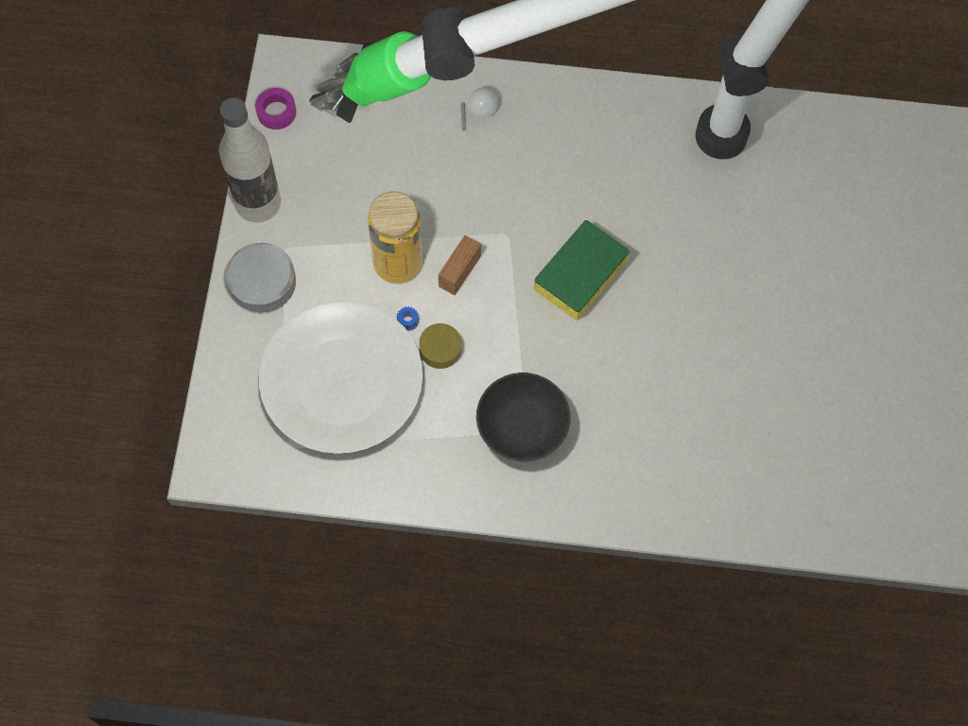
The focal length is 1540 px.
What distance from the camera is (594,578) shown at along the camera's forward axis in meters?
2.754

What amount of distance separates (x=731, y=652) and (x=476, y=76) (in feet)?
3.904

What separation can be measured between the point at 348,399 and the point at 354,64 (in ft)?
1.335

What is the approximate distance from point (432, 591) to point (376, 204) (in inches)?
42.80

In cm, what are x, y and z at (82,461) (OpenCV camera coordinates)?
(-73.7, 18.2, 282.2)

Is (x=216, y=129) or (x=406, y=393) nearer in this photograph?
(x=406, y=393)

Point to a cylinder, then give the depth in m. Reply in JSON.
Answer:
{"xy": [440, 346], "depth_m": 1.896}

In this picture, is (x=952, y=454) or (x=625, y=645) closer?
(x=952, y=454)

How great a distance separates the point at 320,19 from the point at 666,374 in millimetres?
1569

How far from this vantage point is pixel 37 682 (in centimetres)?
267.3

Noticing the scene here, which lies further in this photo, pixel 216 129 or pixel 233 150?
pixel 216 129

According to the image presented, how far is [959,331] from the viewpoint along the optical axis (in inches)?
76.22

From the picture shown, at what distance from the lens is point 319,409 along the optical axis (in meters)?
1.882

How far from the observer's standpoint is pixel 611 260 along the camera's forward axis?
6.338ft

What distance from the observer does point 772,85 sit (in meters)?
3.136

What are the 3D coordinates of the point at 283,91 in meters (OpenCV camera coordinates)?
(-0.266, -0.359, 2.030)

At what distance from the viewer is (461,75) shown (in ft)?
5.402

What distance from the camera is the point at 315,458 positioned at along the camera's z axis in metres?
1.864
